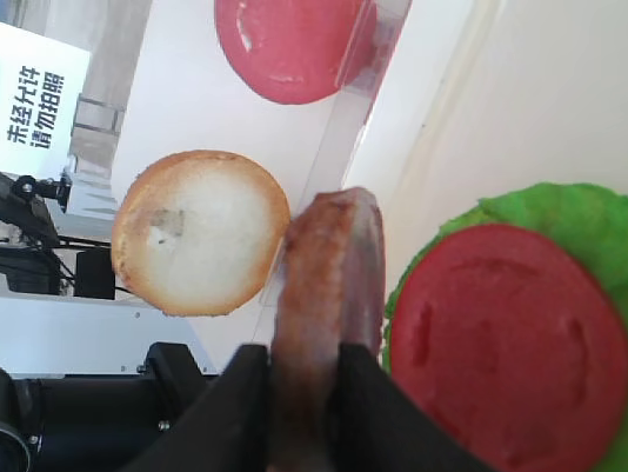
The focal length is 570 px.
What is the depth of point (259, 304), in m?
0.35
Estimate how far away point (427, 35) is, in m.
0.24
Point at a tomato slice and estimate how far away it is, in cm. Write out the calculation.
Pixel: (509, 341)
Endpoints: (420, 264), (613, 438)
Size in the image = √((613 - 420)² + (438 - 264)²) = 260 px
Real size ≈ 8.1 cm
Depth = focal length · real size / size in the image = 570 · 8.1 / 260 = 17.8 cm
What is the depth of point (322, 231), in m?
0.12
